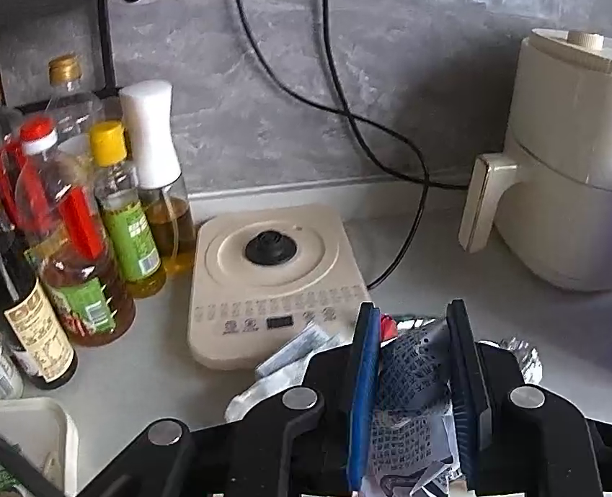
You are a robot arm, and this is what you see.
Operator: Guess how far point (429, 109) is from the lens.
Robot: about 508 mm
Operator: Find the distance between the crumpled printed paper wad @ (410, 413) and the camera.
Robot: about 102 mm
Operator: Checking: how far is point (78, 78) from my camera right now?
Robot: about 387 mm
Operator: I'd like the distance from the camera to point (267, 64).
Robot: about 457 mm
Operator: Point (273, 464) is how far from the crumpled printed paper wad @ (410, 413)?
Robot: about 50 mm
